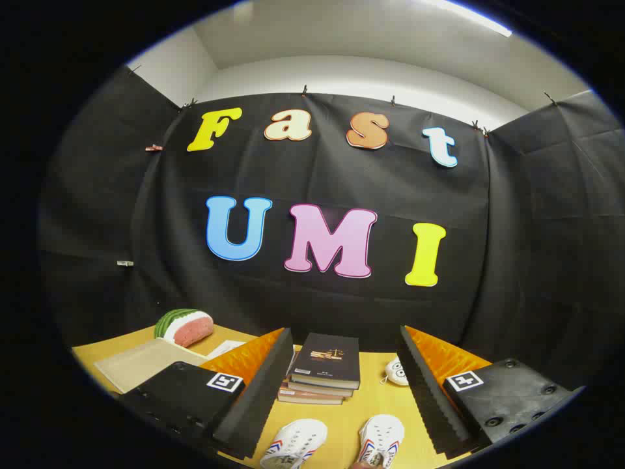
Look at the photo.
Query: Is the yellow tabletop located at (375, 391) nearer to the camera than the surface at (209, 129), or the other way round?
A: the yellow tabletop located at (375, 391) B: the surface at (209, 129)
Result: A
Query: Which is the more distant of the surface at (187, 228) and the surface at (479, 253)?
A: the surface at (479, 253) B: the surface at (187, 228)
Result: B
Query: Not the pixel distance, the real one: how far is the surface at (320, 279) from the surface at (470, 187)?
A: 1555 millimeters B: 916 millimeters C: 540 millimeters D: 318 millimeters
Result: B
Query: depth of the surface at (470, 187)
A: 851 millimeters B: 1654 millimeters
Result: A
Query: Distance of the surface at (381, 100) from the lens?
A: 2696 millimeters B: 939 millimeters C: 1591 millimeters
Result: B
Query: Give me the range from the camera to the surface at (320, 279).
A: 1775 millimeters B: 436 millimeters C: 880 millimeters D: 216 millimeters
Result: C
